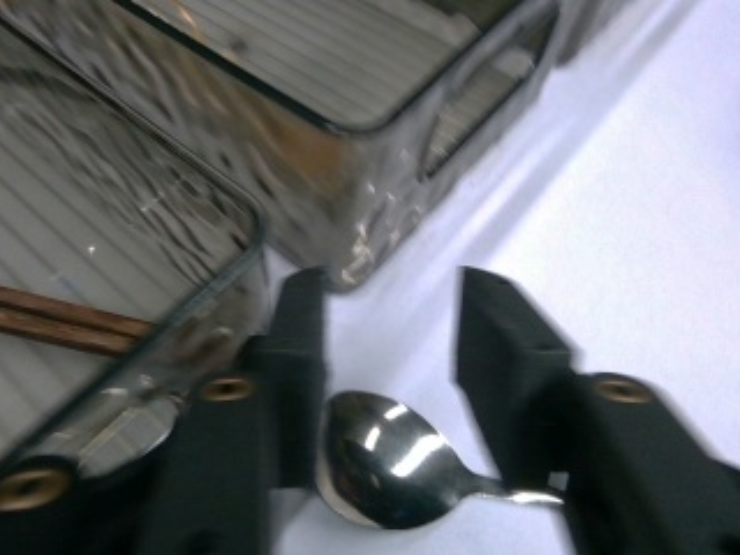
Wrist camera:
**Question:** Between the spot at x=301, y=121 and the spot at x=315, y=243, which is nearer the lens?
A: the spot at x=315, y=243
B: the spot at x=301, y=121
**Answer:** B

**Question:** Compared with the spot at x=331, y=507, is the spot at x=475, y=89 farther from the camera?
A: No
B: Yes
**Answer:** B

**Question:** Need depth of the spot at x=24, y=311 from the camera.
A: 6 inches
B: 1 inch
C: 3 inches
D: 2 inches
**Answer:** A

